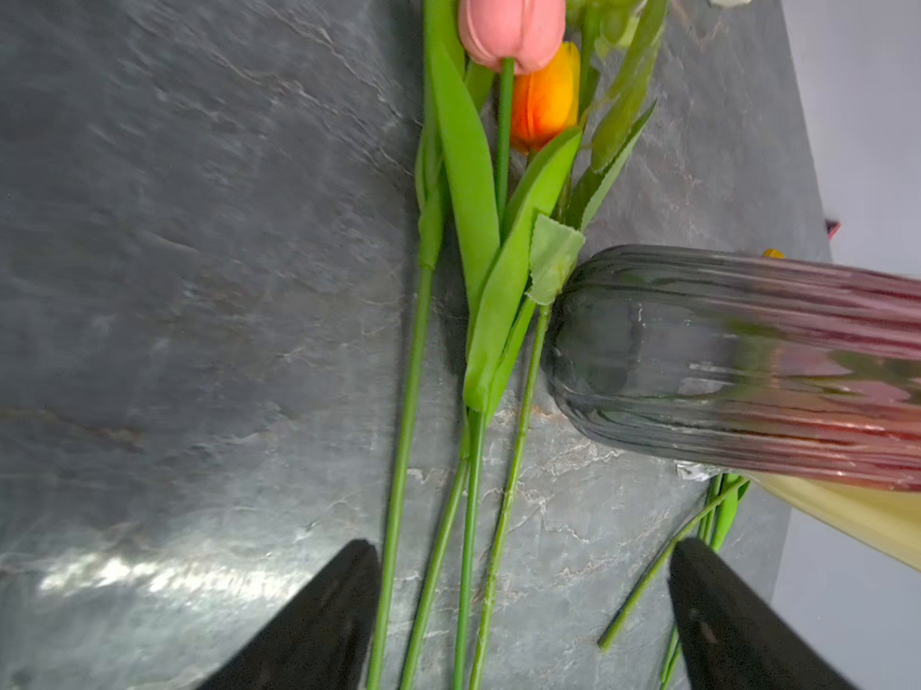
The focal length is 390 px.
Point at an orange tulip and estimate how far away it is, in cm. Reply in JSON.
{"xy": [543, 96], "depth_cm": 15.1}
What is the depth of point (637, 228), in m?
0.255
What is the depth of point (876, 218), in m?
0.595
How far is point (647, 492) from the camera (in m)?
0.297
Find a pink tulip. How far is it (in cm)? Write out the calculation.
Position in the image: (510, 30)
Opposite edges: (460, 38), (563, 38)
Size in the image = 563 - 460 = 103 px
Real size ≈ 3.6 cm
Depth = focal length * real size / size in the image = 390 * 3.6 / 103 = 13.6 cm
